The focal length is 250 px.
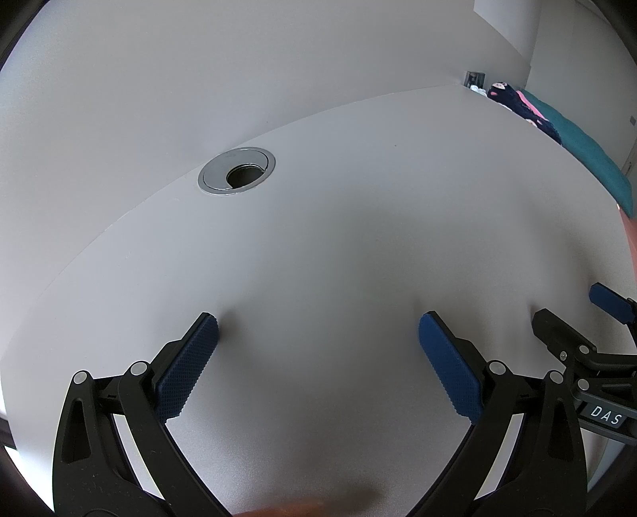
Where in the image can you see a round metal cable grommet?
(237, 176)

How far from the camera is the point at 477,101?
0.340 metres

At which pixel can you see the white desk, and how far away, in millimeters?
[358,223], 154 millimeters

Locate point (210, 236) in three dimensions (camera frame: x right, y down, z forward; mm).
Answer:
(-71, -13, 150)

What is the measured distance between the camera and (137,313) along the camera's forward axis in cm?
11.9

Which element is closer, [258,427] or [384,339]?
[258,427]

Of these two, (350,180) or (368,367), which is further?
(350,180)

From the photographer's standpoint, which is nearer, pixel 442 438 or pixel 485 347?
pixel 442 438

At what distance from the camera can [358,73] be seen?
0.774 ft

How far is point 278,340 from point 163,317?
0.071m

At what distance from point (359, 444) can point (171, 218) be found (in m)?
0.187

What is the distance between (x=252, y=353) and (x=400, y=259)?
0.319 ft

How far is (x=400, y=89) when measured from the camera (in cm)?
30.2

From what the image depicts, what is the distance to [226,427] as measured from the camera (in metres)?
0.089

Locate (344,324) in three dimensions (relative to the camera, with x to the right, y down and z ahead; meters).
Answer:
(0.013, 0.034, 0.119)

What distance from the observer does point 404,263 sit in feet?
0.452

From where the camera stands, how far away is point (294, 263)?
138 millimetres

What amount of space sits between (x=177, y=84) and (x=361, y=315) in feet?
0.675

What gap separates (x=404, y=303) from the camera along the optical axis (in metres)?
0.124
